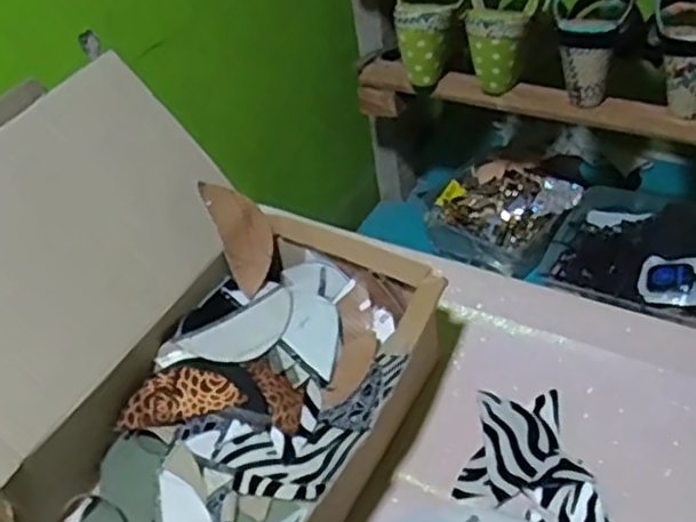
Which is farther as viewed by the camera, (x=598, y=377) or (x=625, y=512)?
(x=598, y=377)

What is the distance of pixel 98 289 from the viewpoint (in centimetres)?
64.7

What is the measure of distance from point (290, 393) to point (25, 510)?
0.208 m

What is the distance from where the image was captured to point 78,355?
62.1 cm

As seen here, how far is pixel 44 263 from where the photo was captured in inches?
24.62

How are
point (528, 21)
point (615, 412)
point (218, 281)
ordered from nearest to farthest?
point (615, 412)
point (218, 281)
point (528, 21)

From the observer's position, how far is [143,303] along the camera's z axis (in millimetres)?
663

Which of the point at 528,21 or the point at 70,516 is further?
the point at 528,21

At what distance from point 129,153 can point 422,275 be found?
0.875 ft

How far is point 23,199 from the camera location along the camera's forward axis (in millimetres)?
622

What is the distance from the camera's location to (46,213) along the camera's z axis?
2.072 feet

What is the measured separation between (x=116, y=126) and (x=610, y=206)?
593 mm

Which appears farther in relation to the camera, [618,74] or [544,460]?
[618,74]

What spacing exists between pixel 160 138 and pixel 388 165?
428 mm

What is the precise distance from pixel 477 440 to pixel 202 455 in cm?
22.1

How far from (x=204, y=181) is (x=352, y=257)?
0.148 m

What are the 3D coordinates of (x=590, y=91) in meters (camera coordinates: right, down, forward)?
(0.242, -0.169, 0.757)

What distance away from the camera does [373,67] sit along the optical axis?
0.898 m

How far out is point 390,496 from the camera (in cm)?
62.3

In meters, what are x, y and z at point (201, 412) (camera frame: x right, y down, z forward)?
(-0.118, 0.123, 0.643)

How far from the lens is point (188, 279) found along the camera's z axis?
0.686 metres

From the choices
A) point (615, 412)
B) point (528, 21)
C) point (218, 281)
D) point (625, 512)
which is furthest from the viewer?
point (528, 21)

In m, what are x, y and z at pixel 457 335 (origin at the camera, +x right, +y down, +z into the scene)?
(0.104, 0.070, 0.728)
